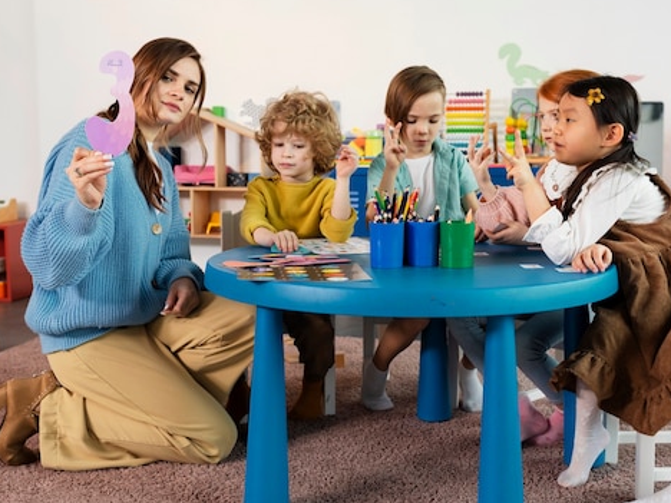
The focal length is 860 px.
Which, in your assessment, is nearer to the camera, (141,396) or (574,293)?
(574,293)

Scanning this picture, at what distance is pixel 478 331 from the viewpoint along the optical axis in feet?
7.51

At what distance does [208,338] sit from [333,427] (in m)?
0.46

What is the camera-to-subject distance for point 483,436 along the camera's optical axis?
162cm

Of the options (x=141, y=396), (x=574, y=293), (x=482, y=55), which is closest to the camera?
(x=574, y=293)

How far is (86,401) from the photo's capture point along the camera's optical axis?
2.14m

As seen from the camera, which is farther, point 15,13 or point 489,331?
point 15,13

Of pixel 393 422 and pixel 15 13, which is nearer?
pixel 393 422

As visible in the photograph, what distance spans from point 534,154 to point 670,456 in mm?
2242

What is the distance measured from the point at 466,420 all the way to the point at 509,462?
86 cm

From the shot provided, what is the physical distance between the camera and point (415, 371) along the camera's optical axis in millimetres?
3034

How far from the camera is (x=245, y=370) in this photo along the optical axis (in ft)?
7.77

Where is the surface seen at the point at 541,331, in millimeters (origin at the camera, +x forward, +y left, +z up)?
(2147, -520, -203)

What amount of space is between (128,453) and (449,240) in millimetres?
986

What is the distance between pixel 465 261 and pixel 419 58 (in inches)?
110

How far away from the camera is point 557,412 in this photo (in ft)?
7.49

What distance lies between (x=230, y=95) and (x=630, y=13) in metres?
2.10

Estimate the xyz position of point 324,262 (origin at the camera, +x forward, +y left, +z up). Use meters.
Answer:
(1.81, 0.02, -0.02)

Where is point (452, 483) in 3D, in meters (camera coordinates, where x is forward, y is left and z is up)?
(1.99, -0.27, -0.54)

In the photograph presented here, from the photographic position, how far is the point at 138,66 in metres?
2.14

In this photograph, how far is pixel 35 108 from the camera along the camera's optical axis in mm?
4947

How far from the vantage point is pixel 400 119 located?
2491 millimetres

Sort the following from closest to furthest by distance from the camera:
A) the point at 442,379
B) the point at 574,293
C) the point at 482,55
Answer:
the point at 574,293, the point at 442,379, the point at 482,55
